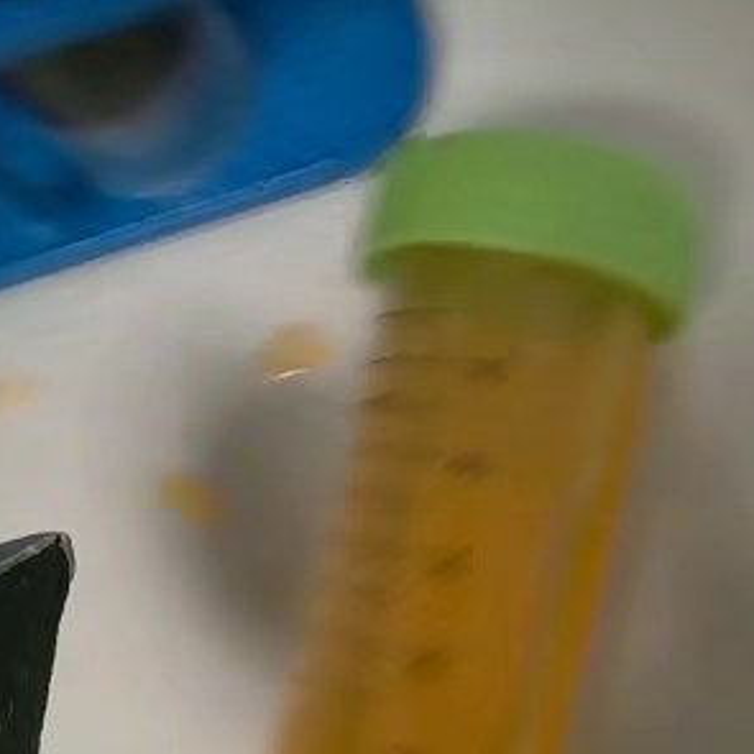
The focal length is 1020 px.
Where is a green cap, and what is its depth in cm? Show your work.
Position in the image: (553, 198)
Endpoints: (381, 187), (699, 254)
Apparent span = sqrt((699 - 381)**2 + (254 - 187)**2) = 325 px
Real span ~ 3.4 cm
Distance from the camera = focal length * real span / apparent span = 1020 * 3.4 / 325 = 10.7 cm
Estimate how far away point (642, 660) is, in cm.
10.8
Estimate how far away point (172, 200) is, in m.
0.138
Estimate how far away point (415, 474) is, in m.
0.105
